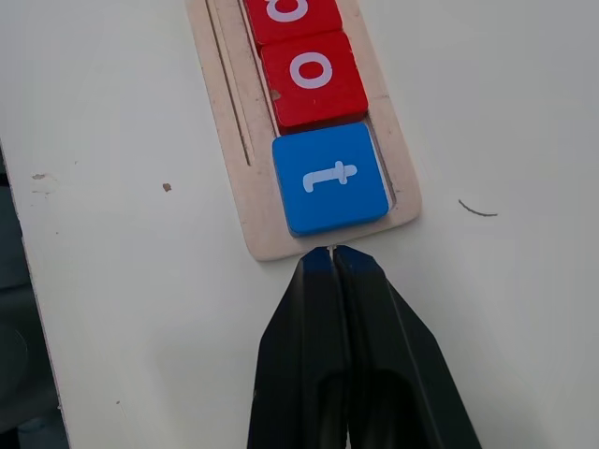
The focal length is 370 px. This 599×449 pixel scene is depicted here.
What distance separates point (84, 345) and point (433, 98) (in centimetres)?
13.4

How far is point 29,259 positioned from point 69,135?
40mm

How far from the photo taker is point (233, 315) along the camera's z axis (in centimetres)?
10.9

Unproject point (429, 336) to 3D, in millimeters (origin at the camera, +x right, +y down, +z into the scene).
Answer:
(25, 21, 69)

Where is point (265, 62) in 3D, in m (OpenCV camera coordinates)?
(-0.009, -0.048, 0.109)

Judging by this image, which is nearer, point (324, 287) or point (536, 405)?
point (324, 287)

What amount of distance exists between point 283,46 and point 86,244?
0.277 ft

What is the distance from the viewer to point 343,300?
7.3 centimetres

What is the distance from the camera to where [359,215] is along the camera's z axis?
10.3 centimetres

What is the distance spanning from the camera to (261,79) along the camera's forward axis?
0.373ft

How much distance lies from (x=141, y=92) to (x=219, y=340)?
0.271 ft

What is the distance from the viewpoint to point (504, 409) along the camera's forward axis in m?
0.11

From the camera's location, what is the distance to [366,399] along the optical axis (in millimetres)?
61

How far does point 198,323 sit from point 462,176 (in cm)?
9.5

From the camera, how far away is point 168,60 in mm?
120

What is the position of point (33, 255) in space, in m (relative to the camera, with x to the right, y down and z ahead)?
(-0.079, 0.009, 0.109)

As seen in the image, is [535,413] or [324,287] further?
[535,413]

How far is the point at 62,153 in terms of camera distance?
11.5 centimetres

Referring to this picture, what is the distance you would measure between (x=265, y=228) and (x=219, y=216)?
0.051 feet

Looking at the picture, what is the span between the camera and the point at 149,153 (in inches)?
4.56
